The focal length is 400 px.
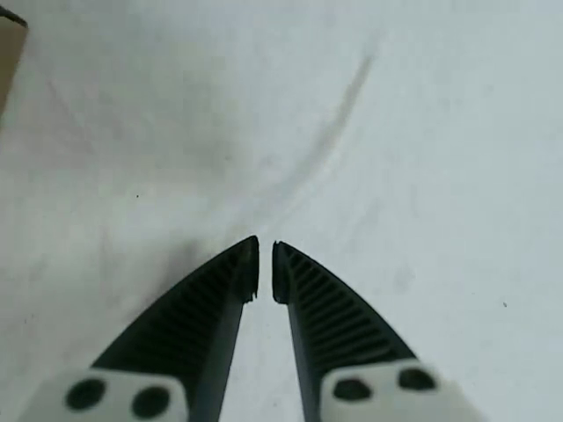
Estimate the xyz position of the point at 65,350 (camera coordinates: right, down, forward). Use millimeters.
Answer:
(-86, 53, 152)

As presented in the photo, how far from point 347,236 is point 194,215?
0.061m

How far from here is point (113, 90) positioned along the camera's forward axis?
0.453 ft

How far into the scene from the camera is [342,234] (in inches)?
6.29

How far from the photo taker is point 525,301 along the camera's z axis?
0.179m

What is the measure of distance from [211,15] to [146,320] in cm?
10.5

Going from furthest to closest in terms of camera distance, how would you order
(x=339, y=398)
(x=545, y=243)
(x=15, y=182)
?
(x=545, y=243)
(x=15, y=182)
(x=339, y=398)

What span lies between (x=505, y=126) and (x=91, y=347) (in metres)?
0.187

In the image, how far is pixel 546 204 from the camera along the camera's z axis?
17.3cm

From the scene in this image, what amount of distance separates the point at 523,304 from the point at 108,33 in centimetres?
20.1

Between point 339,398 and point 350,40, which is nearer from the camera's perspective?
point 339,398

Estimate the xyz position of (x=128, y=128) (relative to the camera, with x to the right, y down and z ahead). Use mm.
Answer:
(-57, -29, 141)

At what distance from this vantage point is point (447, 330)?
17.5cm

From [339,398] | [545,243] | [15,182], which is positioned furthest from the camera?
[545,243]

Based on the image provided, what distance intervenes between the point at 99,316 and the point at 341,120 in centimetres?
11.9

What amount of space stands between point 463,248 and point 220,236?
0.102 m

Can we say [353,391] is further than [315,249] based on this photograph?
No

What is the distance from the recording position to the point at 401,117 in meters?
0.156

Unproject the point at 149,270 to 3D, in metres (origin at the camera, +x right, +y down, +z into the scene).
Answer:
(-0.053, 0.022, 0.151)

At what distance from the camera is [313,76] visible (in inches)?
5.84

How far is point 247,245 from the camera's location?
0.130 m

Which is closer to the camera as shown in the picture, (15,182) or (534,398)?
(15,182)

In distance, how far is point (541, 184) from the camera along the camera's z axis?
171 mm
